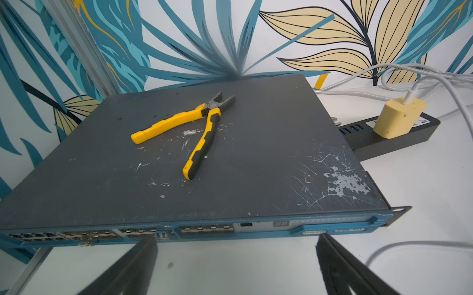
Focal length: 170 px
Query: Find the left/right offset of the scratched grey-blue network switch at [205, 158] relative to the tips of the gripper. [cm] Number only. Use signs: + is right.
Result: -4
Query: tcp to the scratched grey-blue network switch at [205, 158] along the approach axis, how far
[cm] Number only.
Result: 13
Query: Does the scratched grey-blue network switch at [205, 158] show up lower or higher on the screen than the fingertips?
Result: higher
